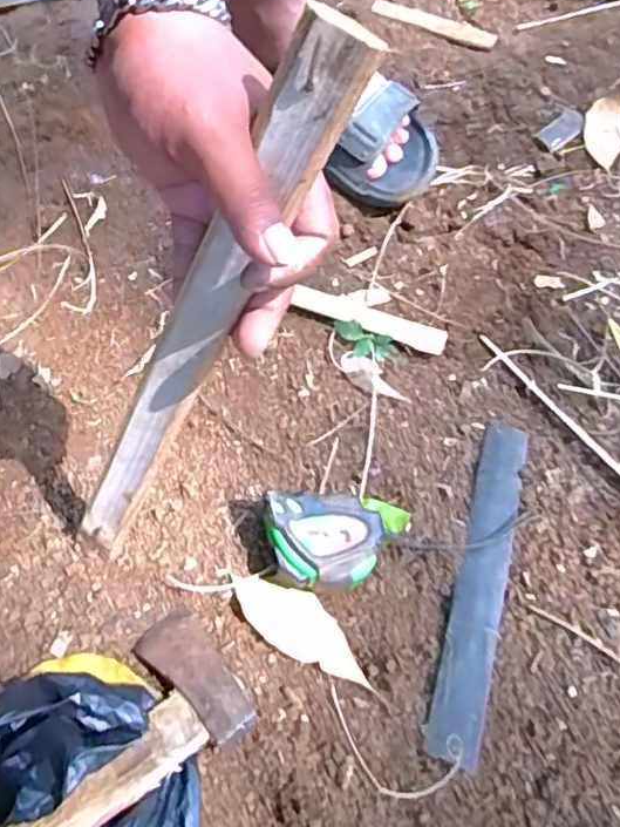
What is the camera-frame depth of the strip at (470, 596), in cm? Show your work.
Opposite edges: (514, 428), (446, 761)
True size across the line of sight ~ 23.9 cm
Size in the image = sqrt((514 - 446)**2 + (761 - 428)**2) = 340 px
Focal length ~ 690 px
Distance from the camera = focal length * true size / size in the image = 690 * 23.9 / 340 = 48.5 cm
